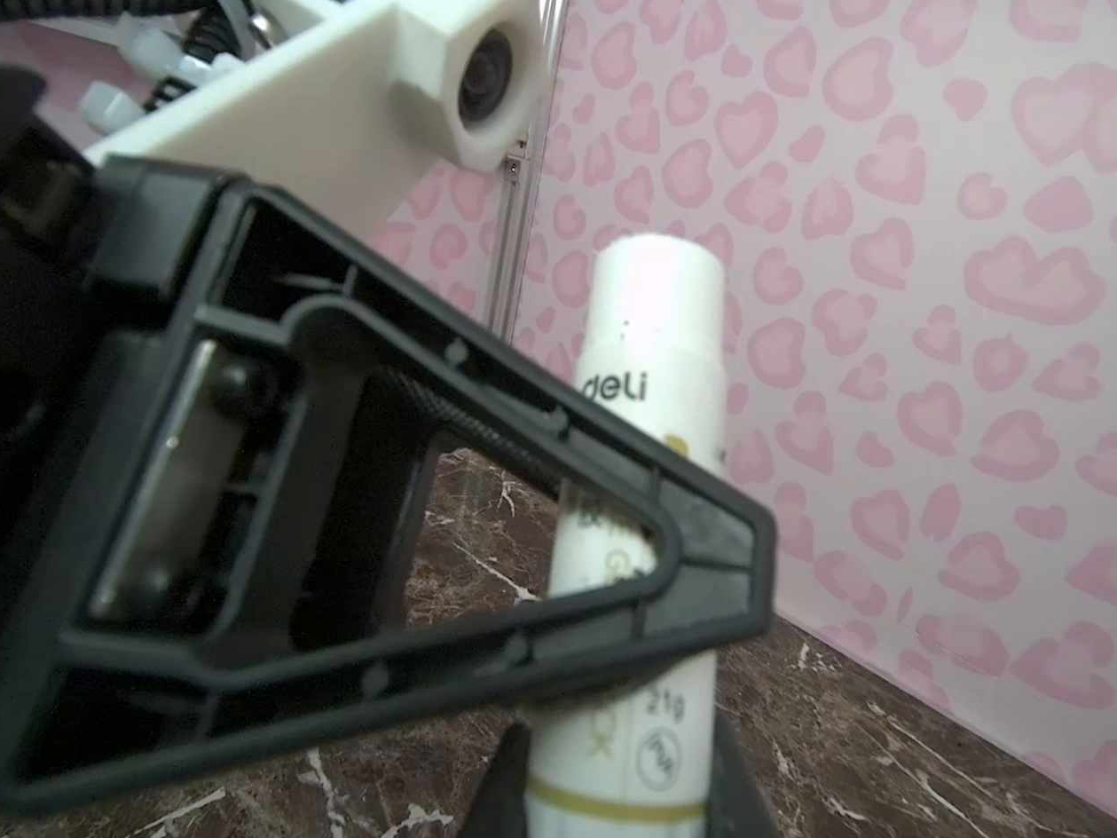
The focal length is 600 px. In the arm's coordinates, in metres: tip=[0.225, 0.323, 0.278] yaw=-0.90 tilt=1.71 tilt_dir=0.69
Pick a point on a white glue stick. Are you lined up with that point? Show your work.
White glue stick: at (617, 788)
Where the gripper would land if lowered straight down: (602, 712)
Offset right in the image ≈ -0.002 m
Offset up in the image ≈ -0.022 m
Image right, in the arm's axes = (cos(yaw), sin(yaw)) = (cos(-0.90), sin(-0.90)) = (0.622, -0.783)
Image up, in the arm's axes = (-sin(yaw), cos(yaw)) = (0.783, 0.622)
Move = offset right × image right + offset up × image up = -0.002 × (0.622, -0.783) + (-0.022) × (0.783, 0.622) = (-0.018, -0.012) m
New position = tip + move = (0.225, 0.323) + (-0.018, -0.012) = (0.207, 0.311) m
Distance to move = √((-0.018)² + (-0.012)²) = 0.022 m
Lined up (within 0.02 m)? 0.022 ≥ 0.02, so no
